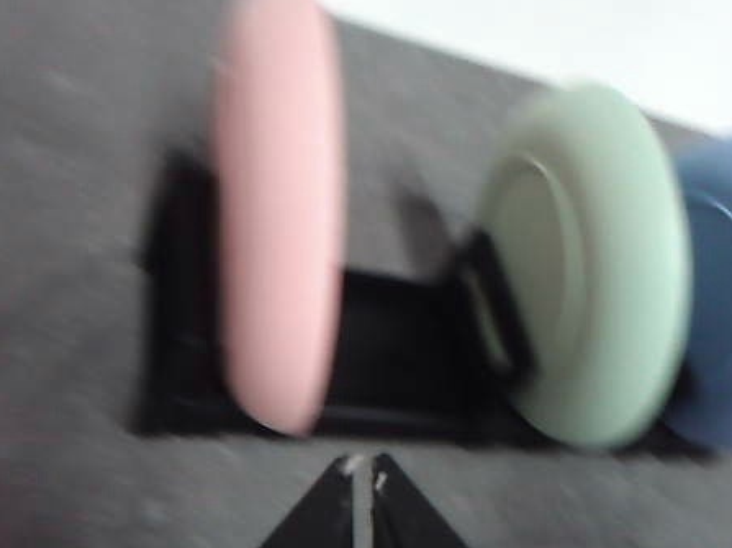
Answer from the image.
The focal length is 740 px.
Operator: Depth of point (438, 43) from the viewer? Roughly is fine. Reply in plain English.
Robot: Estimated at 78cm.
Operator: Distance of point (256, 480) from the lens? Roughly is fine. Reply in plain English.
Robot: That's 36cm.
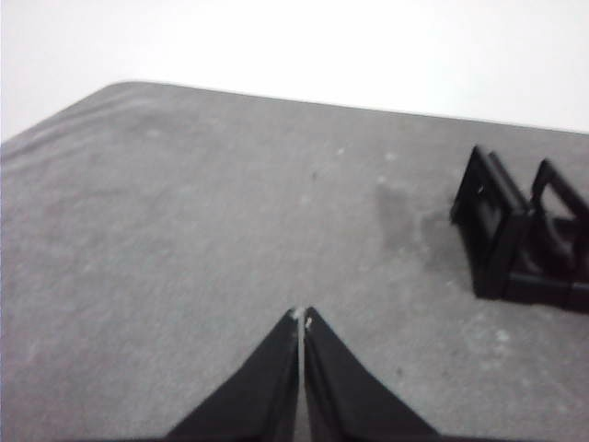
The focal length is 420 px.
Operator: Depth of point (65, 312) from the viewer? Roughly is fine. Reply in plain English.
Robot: Estimated at 27cm.
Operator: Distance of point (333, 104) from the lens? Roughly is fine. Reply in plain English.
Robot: That's 71cm.
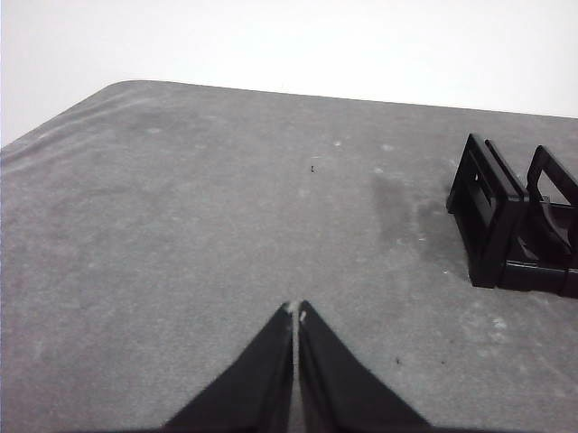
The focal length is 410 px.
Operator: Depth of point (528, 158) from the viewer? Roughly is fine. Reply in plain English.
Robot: Estimated at 54cm.
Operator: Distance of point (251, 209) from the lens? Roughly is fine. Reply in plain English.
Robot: That's 39cm.
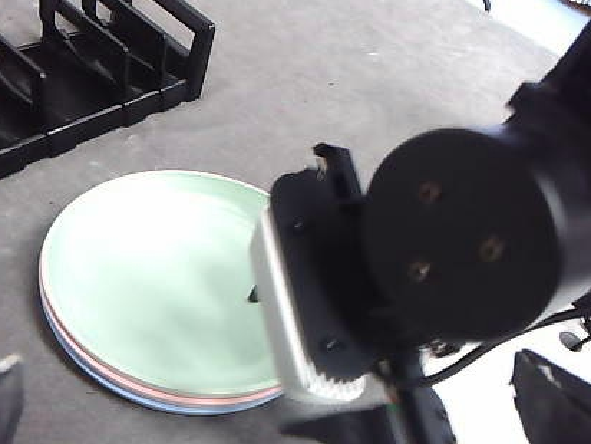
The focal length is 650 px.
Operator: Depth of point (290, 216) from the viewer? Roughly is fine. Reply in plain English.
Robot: Estimated at 24cm.
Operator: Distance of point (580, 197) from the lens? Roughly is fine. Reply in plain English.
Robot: That's 18cm.
